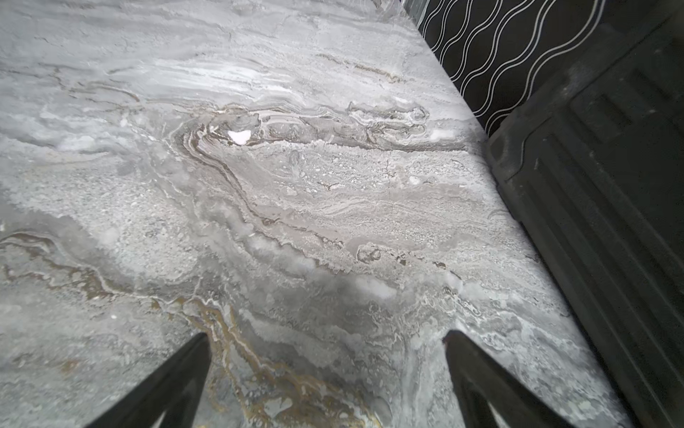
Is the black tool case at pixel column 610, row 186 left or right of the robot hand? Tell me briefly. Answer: right
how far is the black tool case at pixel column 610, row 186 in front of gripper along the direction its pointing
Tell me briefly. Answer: 8.8 centimetres from the fingertips.
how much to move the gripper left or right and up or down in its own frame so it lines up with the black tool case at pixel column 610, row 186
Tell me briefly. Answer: You'd move 18.6 centimetres right and 2.9 centimetres up.
